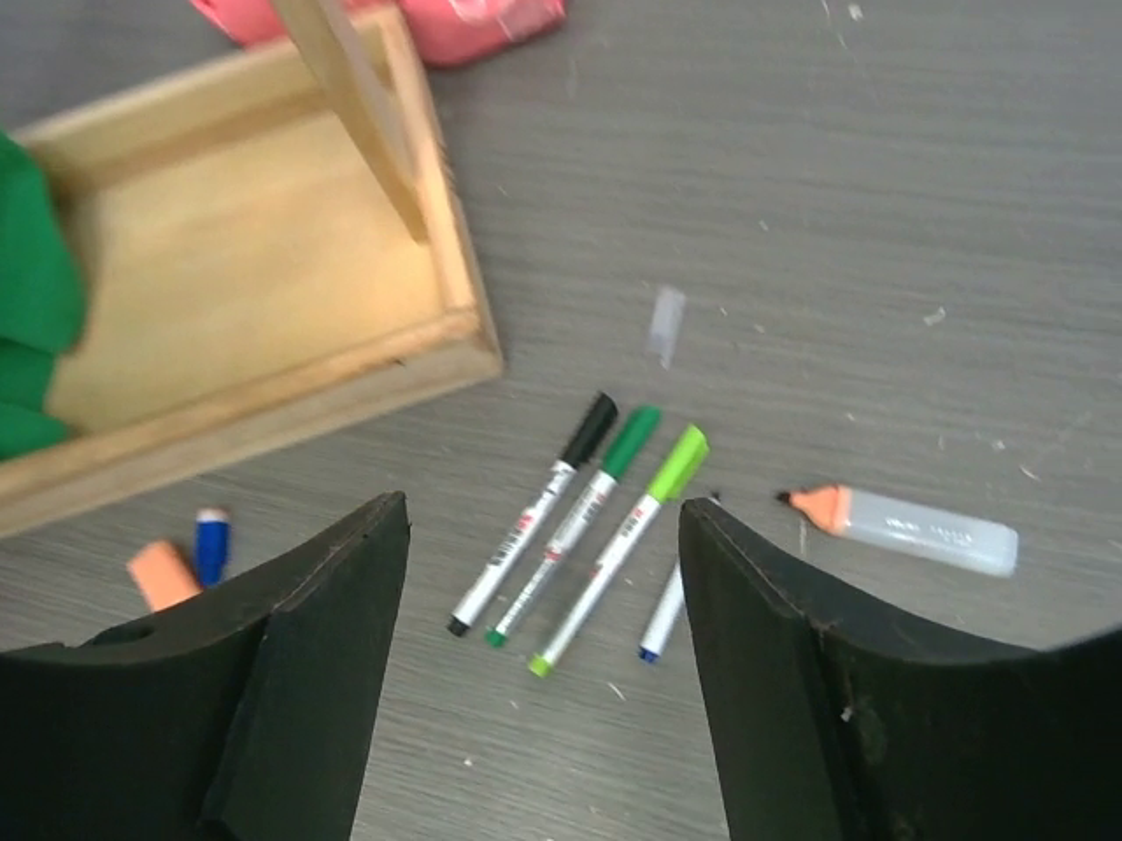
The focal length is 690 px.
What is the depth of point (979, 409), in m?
0.334
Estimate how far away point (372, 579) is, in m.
0.123
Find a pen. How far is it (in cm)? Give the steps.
Position in the image: (691, 447)
Edges: (538, 673), (702, 433)
Size in pixels = √((702 − 538)² + (673 − 433)²) = 291 px
True size ≈ 13.9 cm
Depth = focal length × true size / size in pixels = 690 × 13.9 / 291 = 33.0 cm
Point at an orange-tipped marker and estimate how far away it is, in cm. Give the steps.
Position in the image: (965, 542)
Edges: (891, 549), (903, 501)
Size in pixels = √((903 − 891)² + (549 − 501)²) = 49 px
True size ≈ 2.2 cm
Depth = focal length × true size / size in pixels = 690 × 2.2 / 49 = 31.0 cm
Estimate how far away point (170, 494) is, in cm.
38.6
